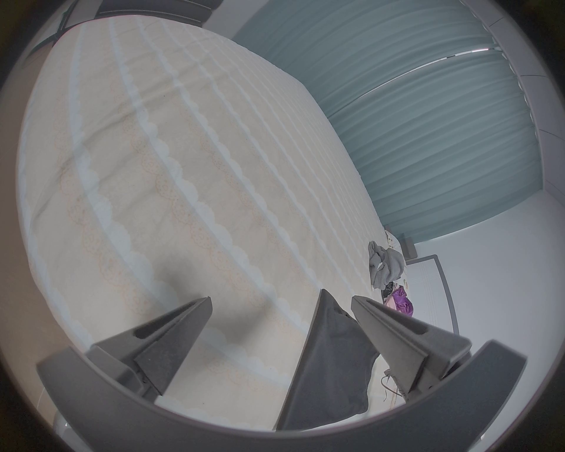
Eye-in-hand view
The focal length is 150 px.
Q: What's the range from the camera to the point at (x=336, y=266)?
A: Estimated at 12.3 in.
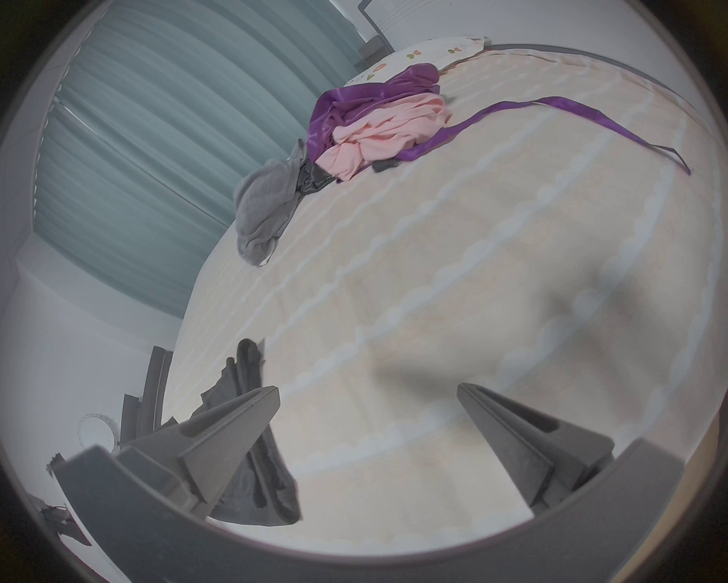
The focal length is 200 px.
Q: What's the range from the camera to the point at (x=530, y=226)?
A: Estimated at 4.4 in.
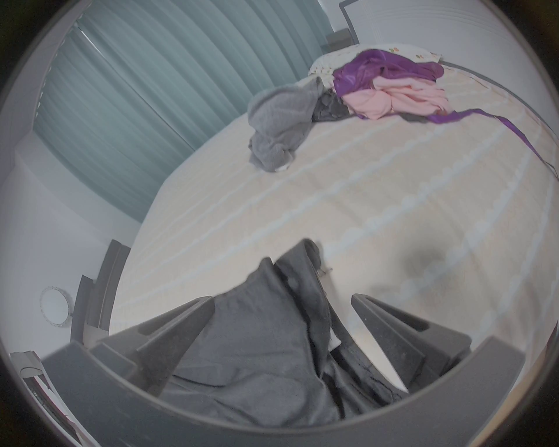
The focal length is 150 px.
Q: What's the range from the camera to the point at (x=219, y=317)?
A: Estimated at 6.5 in.
